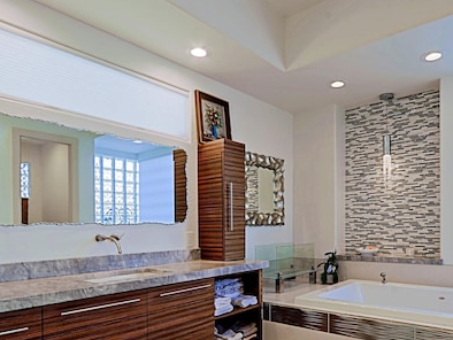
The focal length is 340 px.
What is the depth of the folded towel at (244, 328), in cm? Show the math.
Edge pixels: (231, 327), (257, 328)
Real span ≈ 21.2 cm
Span in pixels = √((257 − 231)² + (328 − 327)²) = 26 px
Distance from the camera = focal length × real span / span in pixels = 340 × 21.2 / 26 = 277.2 cm
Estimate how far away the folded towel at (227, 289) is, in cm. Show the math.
Edge pixels: (214, 288), (243, 288)
Real span ≈ 23.3 cm
Span in pixels = 243 − 214 = 29 px
Distance from the camera = focal length × real span / span in pixels = 340 × 23.3 / 29 = 273.2 cm
